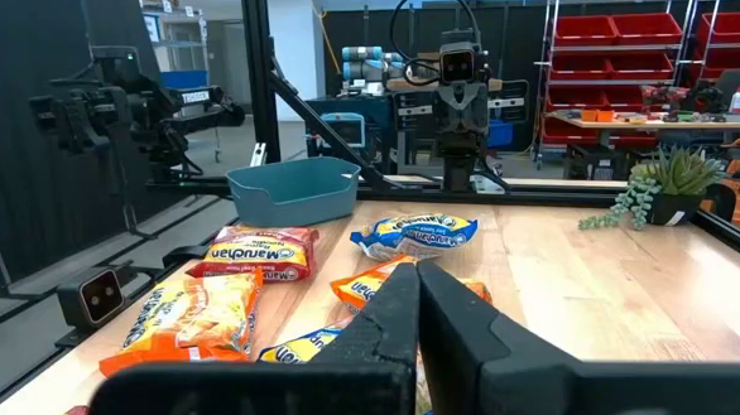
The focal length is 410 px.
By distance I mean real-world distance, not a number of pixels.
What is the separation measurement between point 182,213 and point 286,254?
3259 mm

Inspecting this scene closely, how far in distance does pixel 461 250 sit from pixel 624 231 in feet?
0.85

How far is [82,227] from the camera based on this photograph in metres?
2.61

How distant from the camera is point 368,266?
0.52 meters

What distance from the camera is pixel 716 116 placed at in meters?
2.77

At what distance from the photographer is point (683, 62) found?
3572 millimetres

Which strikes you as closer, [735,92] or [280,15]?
[735,92]

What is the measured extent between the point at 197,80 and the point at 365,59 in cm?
154.3

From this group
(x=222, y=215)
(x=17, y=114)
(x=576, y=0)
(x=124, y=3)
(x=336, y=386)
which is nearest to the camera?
(x=336, y=386)

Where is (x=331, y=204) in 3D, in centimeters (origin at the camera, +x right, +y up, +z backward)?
(-6.2, 0.4, -65.6)

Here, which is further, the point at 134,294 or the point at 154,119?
the point at 154,119

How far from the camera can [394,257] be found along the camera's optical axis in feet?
1.60

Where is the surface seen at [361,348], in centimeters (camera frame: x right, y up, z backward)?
(-0.1, -2.1, -6.1)

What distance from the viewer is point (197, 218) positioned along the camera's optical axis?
330.4cm

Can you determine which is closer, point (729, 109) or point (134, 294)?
point (134, 294)

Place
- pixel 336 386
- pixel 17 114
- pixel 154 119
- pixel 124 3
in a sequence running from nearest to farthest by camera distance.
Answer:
1. pixel 336 386
2. pixel 154 119
3. pixel 17 114
4. pixel 124 3

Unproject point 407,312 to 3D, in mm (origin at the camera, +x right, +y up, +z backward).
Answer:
(7, -19, -74)

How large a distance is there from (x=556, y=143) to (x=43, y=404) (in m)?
3.88

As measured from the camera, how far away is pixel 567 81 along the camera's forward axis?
366.8 centimetres

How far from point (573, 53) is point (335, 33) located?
7.165 ft

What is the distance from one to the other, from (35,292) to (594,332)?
2708mm

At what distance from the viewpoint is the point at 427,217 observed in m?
0.50

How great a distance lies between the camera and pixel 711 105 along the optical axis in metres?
2.87
